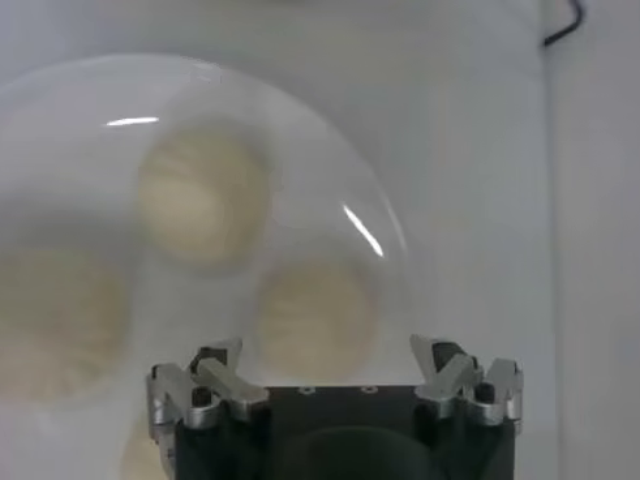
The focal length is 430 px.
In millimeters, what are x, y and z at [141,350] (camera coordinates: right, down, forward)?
(-103, 63, 244)

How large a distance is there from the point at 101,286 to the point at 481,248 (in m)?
0.279

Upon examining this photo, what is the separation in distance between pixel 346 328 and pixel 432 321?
0.071 metres

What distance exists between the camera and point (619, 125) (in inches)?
14.10

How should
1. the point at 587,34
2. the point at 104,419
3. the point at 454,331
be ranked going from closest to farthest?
1. the point at 104,419
2. the point at 454,331
3. the point at 587,34

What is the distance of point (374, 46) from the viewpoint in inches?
13.22

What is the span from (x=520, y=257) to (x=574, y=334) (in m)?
0.082

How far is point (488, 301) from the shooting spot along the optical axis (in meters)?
0.348

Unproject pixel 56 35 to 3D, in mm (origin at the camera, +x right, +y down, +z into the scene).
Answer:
(-153, -118, 246)

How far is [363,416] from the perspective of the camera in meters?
0.146

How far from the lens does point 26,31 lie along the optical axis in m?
0.240

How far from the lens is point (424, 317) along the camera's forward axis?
32.1cm

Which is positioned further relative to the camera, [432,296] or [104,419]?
[432,296]

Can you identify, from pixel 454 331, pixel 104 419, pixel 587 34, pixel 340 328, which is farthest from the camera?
pixel 587 34

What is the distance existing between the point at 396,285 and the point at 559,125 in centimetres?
23.6

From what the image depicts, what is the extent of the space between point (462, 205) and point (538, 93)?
0.145 meters

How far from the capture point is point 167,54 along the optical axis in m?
0.271

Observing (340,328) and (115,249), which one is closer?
(115,249)

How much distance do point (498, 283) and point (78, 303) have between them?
303 mm

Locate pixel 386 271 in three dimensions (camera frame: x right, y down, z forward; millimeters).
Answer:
(47, 23, 310)

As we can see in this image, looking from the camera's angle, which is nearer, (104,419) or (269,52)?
(104,419)

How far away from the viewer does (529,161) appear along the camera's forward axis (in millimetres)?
383

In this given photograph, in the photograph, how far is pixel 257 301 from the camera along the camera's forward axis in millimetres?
275
